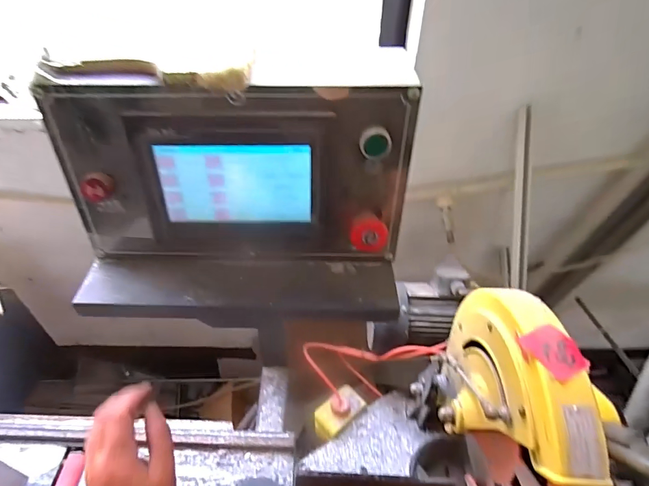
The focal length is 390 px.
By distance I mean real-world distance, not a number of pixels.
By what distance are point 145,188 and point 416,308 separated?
55.0 cm

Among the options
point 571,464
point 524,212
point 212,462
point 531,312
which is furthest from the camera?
point 524,212

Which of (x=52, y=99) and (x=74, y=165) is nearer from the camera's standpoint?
(x=52, y=99)

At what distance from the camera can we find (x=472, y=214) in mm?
1027

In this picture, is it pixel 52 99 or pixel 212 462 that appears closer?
pixel 52 99

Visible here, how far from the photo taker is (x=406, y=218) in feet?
3.618

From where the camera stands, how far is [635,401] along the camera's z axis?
86.2 centimetres

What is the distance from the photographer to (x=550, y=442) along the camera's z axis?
37.9 cm

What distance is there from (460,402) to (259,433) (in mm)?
455

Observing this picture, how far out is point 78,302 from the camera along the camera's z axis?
417 mm

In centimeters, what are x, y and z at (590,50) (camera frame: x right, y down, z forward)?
(57.9, -42.2, 88.4)

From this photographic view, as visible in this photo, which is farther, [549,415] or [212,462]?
[212,462]

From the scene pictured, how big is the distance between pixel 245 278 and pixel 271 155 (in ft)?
0.489

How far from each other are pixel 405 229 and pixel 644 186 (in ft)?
1.713

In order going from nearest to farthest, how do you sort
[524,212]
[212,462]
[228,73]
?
1. [228,73]
2. [212,462]
3. [524,212]

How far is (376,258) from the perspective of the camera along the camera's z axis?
0.463 meters

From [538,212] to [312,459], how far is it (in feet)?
2.674

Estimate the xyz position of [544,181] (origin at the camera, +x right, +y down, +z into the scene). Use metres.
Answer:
(0.547, -0.154, 1.009)

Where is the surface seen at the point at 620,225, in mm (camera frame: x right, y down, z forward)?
(682, -40, 941)

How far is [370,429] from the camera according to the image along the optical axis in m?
0.798

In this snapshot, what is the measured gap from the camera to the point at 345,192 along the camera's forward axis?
414 mm

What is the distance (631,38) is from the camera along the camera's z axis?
83.7 centimetres

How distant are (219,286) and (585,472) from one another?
396 millimetres
